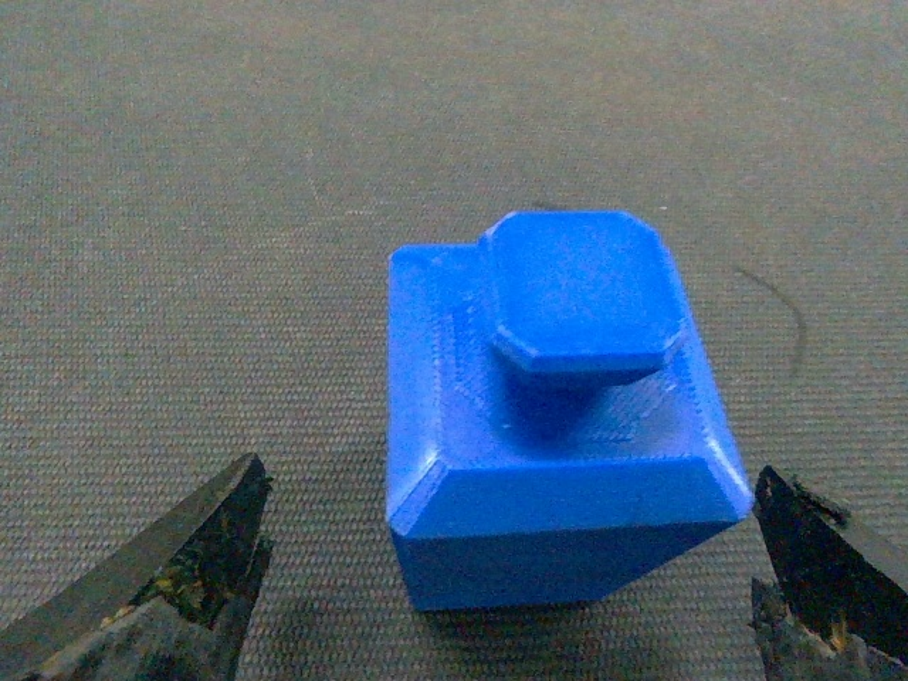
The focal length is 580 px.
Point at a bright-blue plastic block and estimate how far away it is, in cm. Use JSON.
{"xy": [562, 454], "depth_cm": 7.2}
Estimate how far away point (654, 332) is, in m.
0.063
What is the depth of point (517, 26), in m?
0.288
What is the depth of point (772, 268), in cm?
19.5
